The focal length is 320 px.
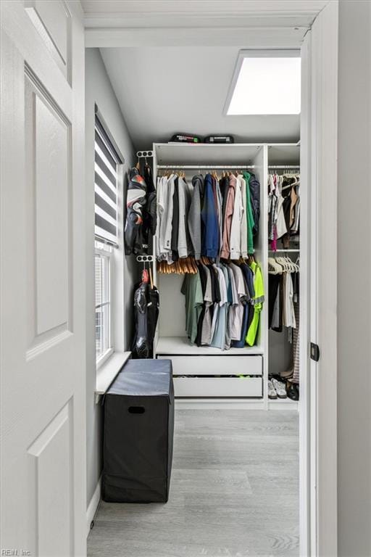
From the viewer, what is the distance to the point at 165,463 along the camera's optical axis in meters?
1.71

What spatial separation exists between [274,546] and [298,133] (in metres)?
3.02

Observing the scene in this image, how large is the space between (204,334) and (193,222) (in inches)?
41.4

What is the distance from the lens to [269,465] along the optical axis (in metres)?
2.07

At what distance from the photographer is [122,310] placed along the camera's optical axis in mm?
2471

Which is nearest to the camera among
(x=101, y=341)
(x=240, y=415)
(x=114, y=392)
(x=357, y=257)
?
(x=357, y=257)

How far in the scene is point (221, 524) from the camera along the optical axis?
1.60 m

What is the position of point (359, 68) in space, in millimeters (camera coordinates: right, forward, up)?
(544, 1008, 658)

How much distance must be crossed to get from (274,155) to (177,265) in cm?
145

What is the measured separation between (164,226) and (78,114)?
1.94 meters

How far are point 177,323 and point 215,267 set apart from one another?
84 cm

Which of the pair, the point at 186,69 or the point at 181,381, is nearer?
the point at 186,69

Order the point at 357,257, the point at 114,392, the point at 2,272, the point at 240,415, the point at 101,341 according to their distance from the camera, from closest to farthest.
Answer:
the point at 2,272, the point at 357,257, the point at 114,392, the point at 101,341, the point at 240,415

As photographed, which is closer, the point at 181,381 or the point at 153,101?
the point at 153,101

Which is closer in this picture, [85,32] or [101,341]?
[85,32]

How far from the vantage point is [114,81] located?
6.86 feet

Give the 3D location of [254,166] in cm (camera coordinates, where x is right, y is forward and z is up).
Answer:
(68, 317, 110)

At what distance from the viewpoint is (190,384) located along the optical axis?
2926mm

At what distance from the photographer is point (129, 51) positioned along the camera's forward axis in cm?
181

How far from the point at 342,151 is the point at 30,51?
89cm

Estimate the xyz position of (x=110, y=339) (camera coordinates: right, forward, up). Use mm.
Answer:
(-571, 2447, -466)

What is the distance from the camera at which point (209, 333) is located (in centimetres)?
304

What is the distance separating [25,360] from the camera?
0.63m
